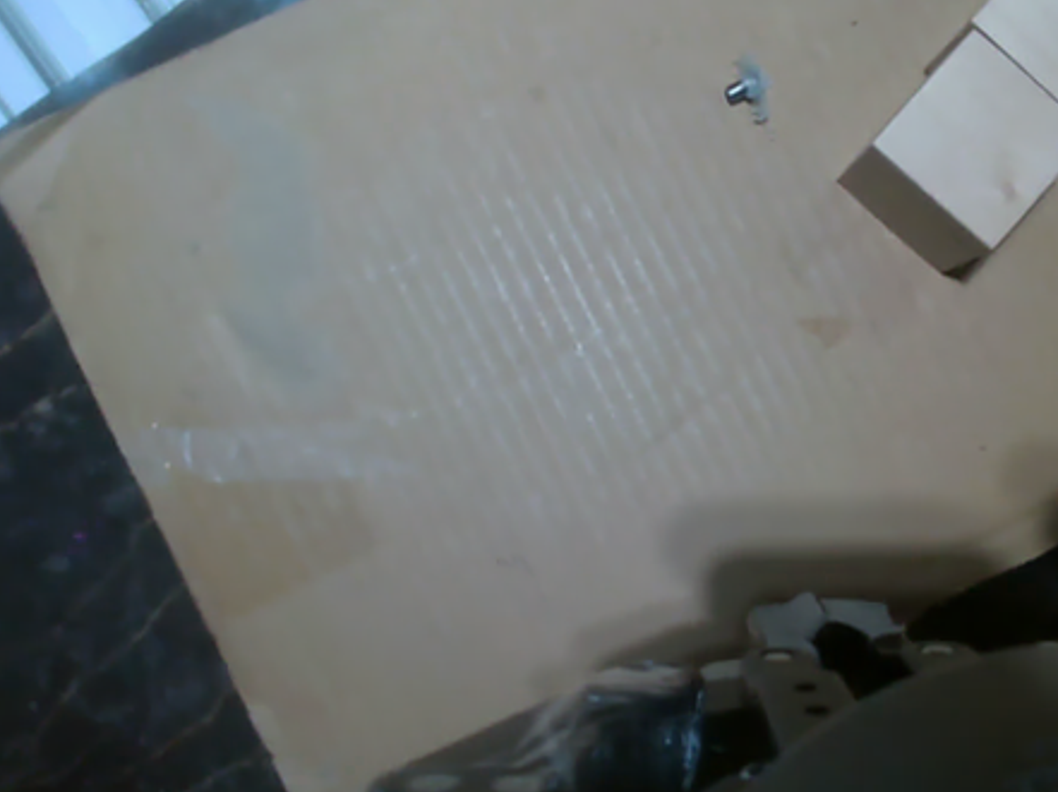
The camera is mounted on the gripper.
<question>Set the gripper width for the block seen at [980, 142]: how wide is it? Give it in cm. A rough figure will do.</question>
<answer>7 centimetres</answer>
